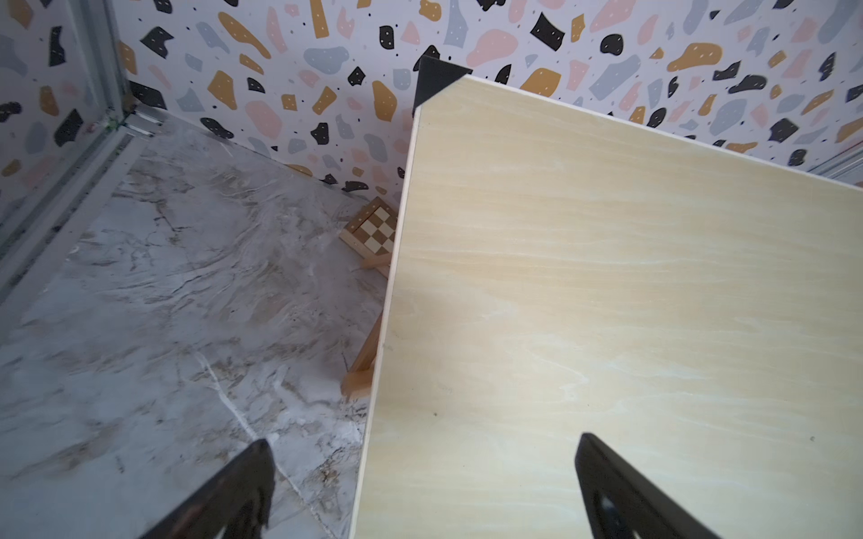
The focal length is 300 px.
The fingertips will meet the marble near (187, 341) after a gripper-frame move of 289 mm to the left, 137 mm down and 233 mm forward.
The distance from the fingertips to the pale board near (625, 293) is 175 mm.
